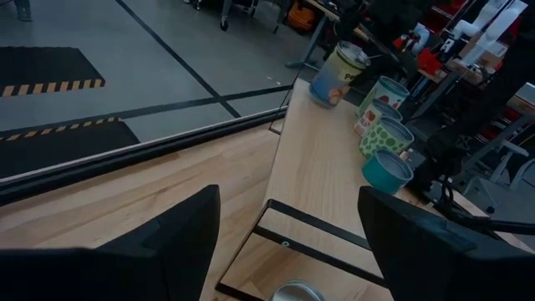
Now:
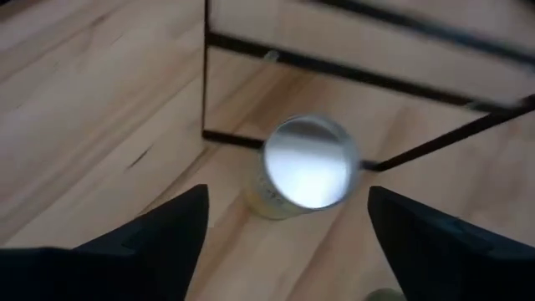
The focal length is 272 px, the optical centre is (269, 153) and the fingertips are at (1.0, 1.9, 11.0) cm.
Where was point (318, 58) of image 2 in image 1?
[310, 250]
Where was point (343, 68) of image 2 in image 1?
[324, 256]
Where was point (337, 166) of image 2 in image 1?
out of view
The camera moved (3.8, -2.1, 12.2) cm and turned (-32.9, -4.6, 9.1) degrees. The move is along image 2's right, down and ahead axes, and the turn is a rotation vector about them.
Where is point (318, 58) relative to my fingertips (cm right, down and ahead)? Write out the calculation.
Match in image 1: (310, 250)
Lens distortion: small
Without the rotation = (310, 250) rotated by (32.9, 4.6, -9.1) degrees = (334, 80)
Shift in y = 80 − 58 = 22 px
Pixels from centre = 80 − 153 = -73 px
Depth = (focal length × move down − pixels from centre × move ahead) / shift = (272 × (-2.1) − (-73) × 12.2) / 22 = (-571.2 − (-890.6)) / 22 = 319.4 / 22 = 14.5 cm
Right of the camera = (x − centre x) × depth / focal length = (318 − 269) × 14.5 / 272 = 2.6 cm
Down from the camera = (y − centre y) × depth / focal length = (58 − 153) × 14.5 / 272 = -5.1 cm
Offset = (right, down, depth) − fingertips = (2.6, -5.1, 14.5) − (1.0, 1.9, 11.0) = (1.6, -7.0, 3.5) cm
Would the fingertips close on that exact spot? no
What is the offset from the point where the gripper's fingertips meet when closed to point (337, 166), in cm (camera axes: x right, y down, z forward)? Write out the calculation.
Match in image 1: out of view, so can't triangulate
Depth ≈ 19.0 cm
Right of the camera = (x − centre x) × depth / focal length = (337 − 269) × 19.0 / 272 = 4.8 cm
Down from the camera = (y − centre y) × depth / focal length = (166 − 153) × 19.0 / 272 = 0.9 cm
Offset = (right, down, depth) − fingertips = (4.8, 0.9, 19.0) − (1.0, 1.9, 11.0) = (3.8, -1.0, 8.0) cm
Would the fingertips close on that exact spot? no
